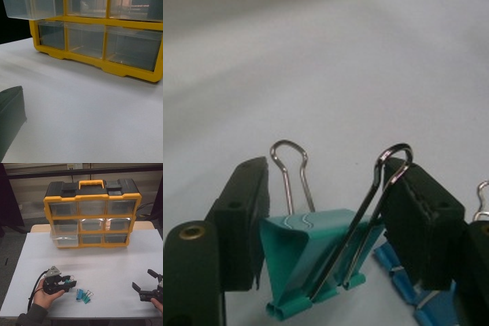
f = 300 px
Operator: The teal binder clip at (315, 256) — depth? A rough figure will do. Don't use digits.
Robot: eighty-five millimetres
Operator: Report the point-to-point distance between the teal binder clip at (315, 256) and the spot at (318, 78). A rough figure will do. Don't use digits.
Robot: one hundred sixty-seven millimetres
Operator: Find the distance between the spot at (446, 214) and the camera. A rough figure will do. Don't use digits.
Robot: seventy-three millimetres
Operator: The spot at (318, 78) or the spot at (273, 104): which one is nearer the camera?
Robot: the spot at (273, 104)
